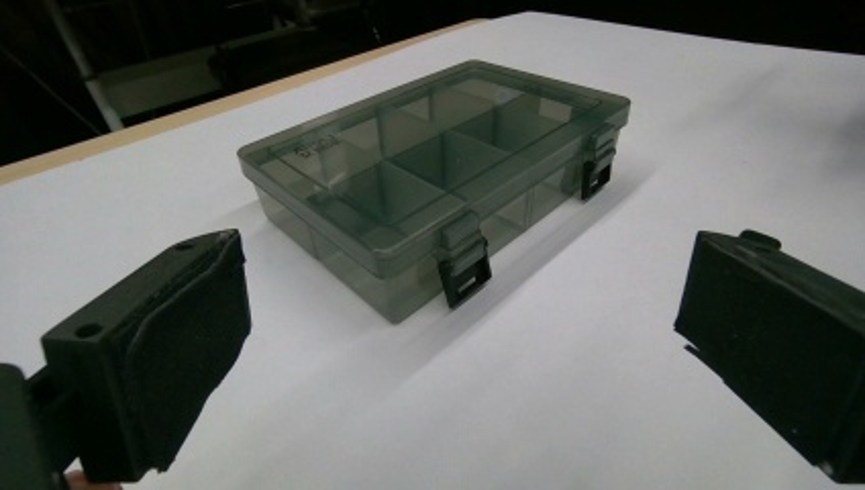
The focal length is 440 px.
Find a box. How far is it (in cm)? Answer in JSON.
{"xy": [409, 180], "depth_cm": 22.2}
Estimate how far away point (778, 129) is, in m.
0.330
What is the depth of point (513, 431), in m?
0.160
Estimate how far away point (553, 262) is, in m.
0.229
